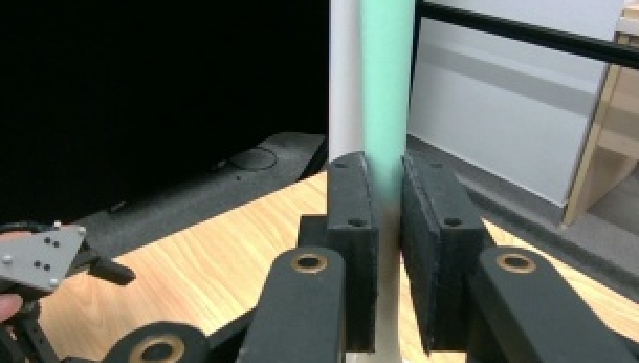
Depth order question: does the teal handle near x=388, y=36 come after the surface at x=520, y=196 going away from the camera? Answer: no
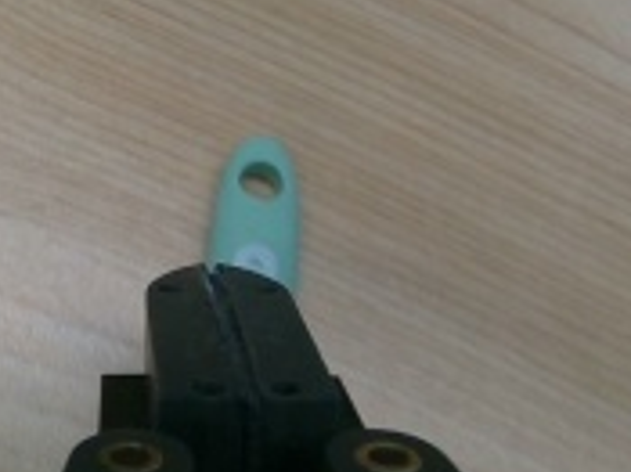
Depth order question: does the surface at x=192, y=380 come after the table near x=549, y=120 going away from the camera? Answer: no
